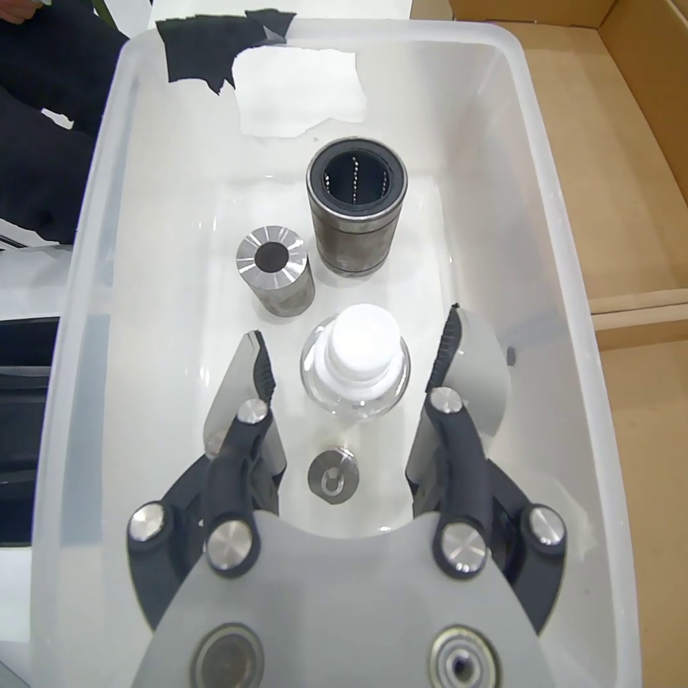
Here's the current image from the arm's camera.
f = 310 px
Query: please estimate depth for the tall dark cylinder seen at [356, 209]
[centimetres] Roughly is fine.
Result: 15 centimetres from the camera.
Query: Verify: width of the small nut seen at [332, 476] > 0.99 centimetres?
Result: Yes
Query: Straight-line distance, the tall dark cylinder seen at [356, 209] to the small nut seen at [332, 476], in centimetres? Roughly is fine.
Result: Approximately 13 centimetres.
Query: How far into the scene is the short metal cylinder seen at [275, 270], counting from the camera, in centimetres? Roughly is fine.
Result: About 16 centimetres from the camera.
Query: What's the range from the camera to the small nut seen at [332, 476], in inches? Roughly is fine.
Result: Roughly 5 inches.
